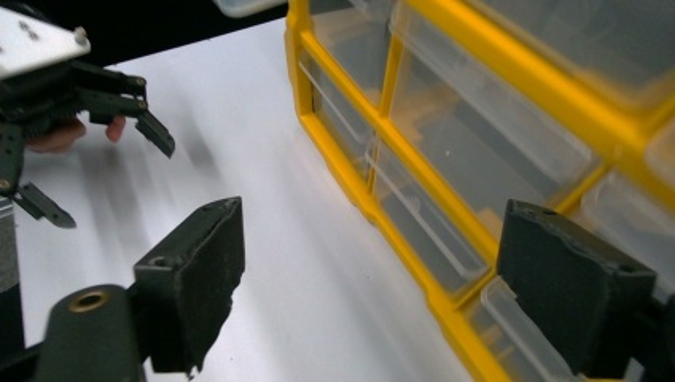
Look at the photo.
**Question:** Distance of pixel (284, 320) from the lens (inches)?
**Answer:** 11.0 inches

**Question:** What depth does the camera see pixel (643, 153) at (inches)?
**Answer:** 4.1 inches

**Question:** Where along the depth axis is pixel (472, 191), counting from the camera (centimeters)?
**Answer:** 19.1 centimeters

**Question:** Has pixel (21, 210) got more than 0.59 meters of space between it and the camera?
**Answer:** no

